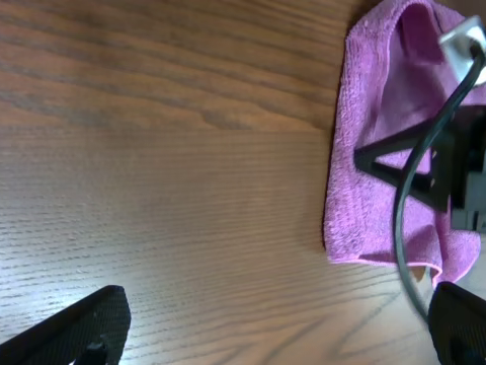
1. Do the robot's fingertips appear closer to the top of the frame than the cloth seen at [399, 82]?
No.
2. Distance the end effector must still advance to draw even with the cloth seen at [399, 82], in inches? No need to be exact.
About 10 in.
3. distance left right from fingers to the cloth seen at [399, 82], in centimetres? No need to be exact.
For the cloth seen at [399, 82]: 12 cm right.
